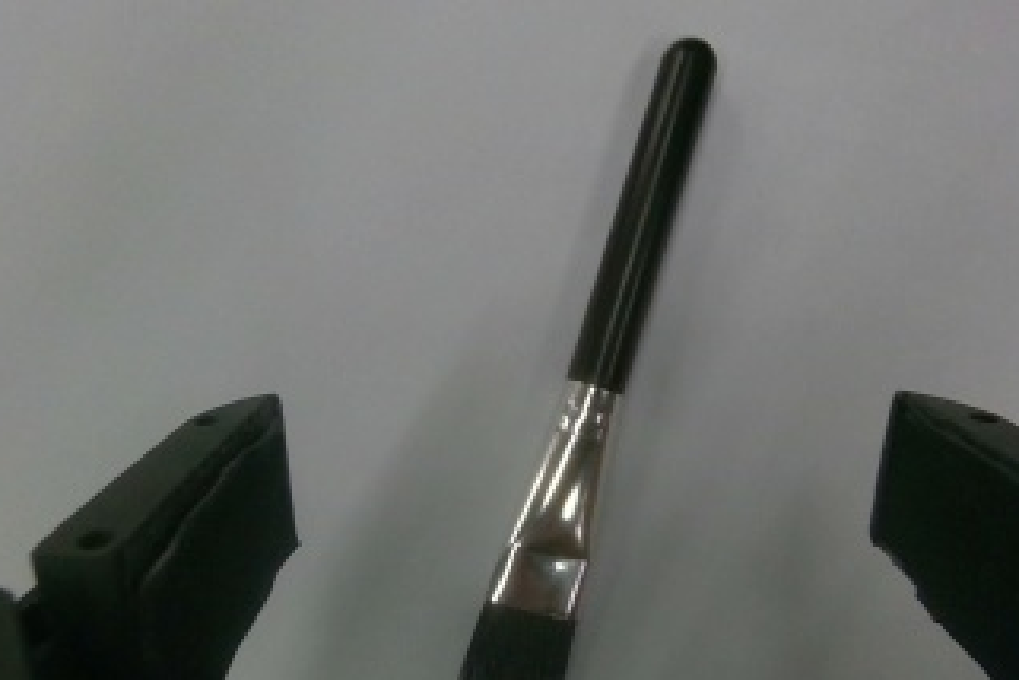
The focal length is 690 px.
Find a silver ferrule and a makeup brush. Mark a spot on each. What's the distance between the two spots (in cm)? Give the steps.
Silver ferrule: at (547, 557), depth: about 13.6 cm
Makeup brush: at (512, 672), depth: about 13.4 cm
Difference in the image plane: about 2.3 cm
Depth difference = 13.6 - 13.4 = 0.2 cm
Total distance = sqrt(difference in the image plane^2 + depth difference^2) = sqrt(2.3^2 + 0.2^2) = 2.3 cm
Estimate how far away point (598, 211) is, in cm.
14.6
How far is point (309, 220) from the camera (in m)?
0.148
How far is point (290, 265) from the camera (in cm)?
14.8
